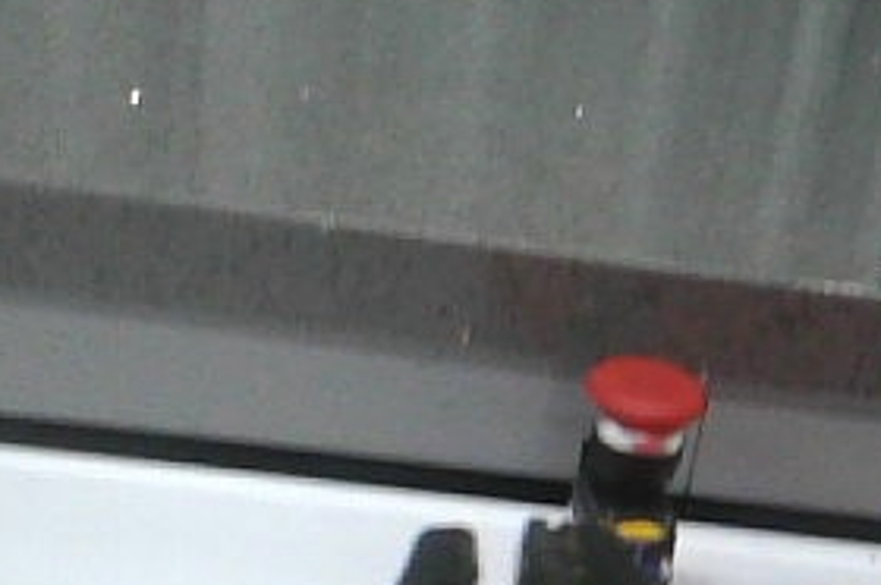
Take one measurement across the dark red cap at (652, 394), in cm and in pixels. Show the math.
True span ≈ 3.7 cm
Edge pixels: (589, 394), (706, 394)
Span in pixels = 706 − 589 = 117 px
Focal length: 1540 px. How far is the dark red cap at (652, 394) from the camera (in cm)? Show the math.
Depth = focal length × true span / span in pixels = 1540 × 3.7 / 117 = 48.7 cm
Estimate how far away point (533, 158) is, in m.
0.62
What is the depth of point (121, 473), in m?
0.53
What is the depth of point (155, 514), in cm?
51.4
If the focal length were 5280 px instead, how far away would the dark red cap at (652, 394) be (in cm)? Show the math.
Depth = focal length × true span / span in pixels = 5280 × 3.7 / 117 = 167.0 cm
